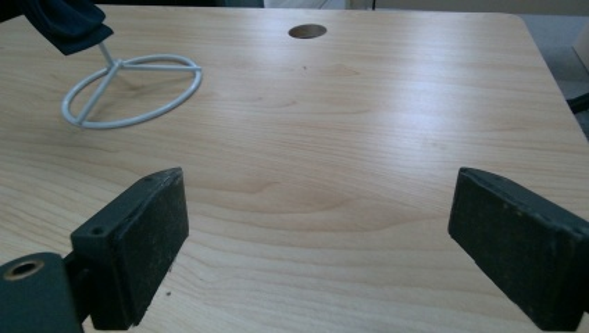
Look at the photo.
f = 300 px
Q1. From this vantage point, how far off is pixel column 388, row 52 (metres)? No need to be exact.
A1. 0.32

Q2. From this vantage point, how far off is pixel column 196, row 99 (metres)? No need to be exact.
A2. 0.29

Q3. From this vantage point, how far off is pixel column 171, row 40 (metres)? No need to be exact.
A3. 0.40

Q4. From this vantage point, how far off is pixel column 199, row 185 (metres)? No need to be exact.
A4. 0.21

Q5. From this vantage point, how far off is pixel column 371, row 307 (metres)? No need to be exact.
A5. 0.14

Q6. From this vantage point, how far off is pixel column 317, row 175 (metres)? No need to be exact.
A6. 0.21

Q7. please estimate depth for pixel column 71, row 182
(in metres) No need to be exact.
A7. 0.22

Q8. Measure pixel column 196, row 99 to pixel column 388, row 52, straight line. (in metres) No need to be exact.
A8. 0.21

